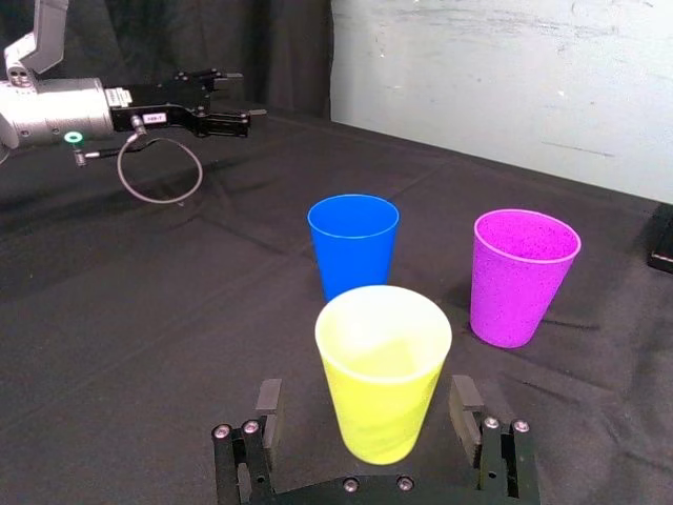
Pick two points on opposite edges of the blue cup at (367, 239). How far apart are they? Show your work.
Actual span ~ 5.7 cm
Edges: (315, 251), (396, 234)
Span in pixels = sqrt((396 - 315)**2 + (251 - 234)**2) = 83 px
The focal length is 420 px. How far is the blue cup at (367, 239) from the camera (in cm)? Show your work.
Depth = focal length * actual span / span in pixels = 420 * 5.7 / 83 = 28.8 cm
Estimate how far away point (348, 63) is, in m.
1.01
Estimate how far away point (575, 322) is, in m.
0.31
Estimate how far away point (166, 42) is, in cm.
80.5
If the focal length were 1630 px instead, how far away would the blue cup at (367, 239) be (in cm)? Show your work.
Depth = focal length * actual span / span in pixels = 1630 * 5.7 / 83 = 111.9 cm
